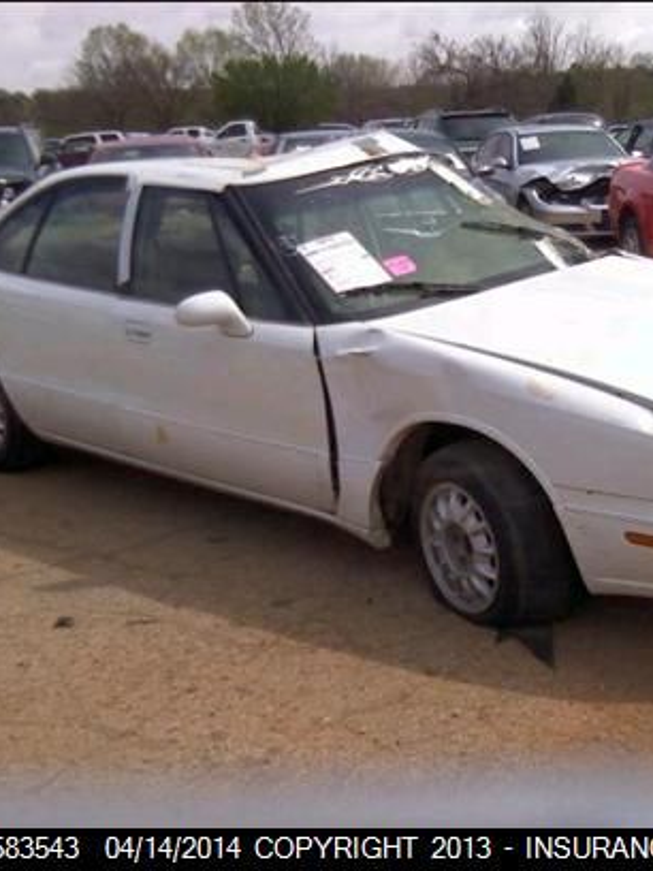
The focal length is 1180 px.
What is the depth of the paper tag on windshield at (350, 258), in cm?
425.4
